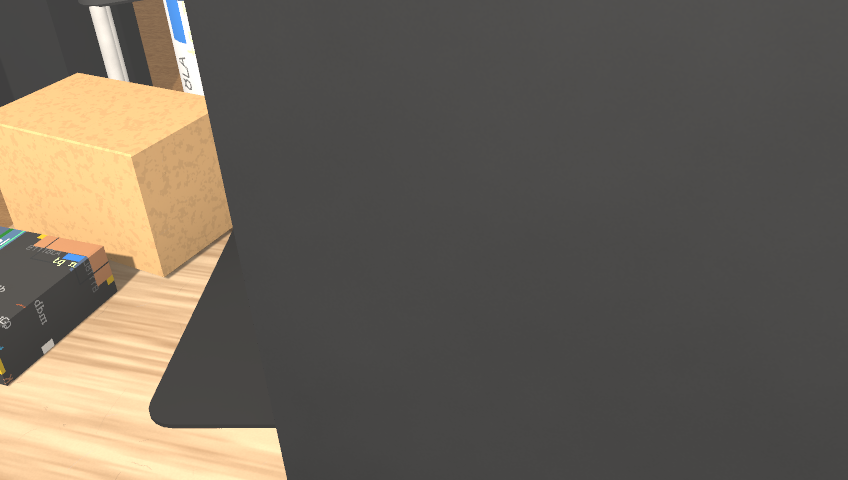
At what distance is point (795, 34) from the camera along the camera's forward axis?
15.0cm

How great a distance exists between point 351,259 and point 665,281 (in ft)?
0.25

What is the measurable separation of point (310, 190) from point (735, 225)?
98 millimetres

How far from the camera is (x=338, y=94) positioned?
0.19m

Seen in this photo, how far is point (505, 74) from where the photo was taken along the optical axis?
0.575ft

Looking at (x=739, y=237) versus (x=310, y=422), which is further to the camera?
(x=310, y=422)

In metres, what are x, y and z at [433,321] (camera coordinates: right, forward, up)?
(0.002, 0.218, -0.021)

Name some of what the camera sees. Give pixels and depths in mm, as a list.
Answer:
- box (114, 170): 389 mm

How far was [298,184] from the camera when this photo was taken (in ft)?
0.69

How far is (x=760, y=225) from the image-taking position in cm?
17.1

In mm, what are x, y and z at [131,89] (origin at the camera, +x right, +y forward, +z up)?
(-151, 446, 78)

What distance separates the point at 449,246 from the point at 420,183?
0.67 inches

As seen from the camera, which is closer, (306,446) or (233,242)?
(306,446)

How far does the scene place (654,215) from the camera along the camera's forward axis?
179 millimetres

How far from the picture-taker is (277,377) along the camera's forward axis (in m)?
0.25

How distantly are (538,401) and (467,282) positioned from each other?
0.04 metres

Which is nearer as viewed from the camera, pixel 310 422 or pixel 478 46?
pixel 478 46

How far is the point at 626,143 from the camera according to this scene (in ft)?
0.57
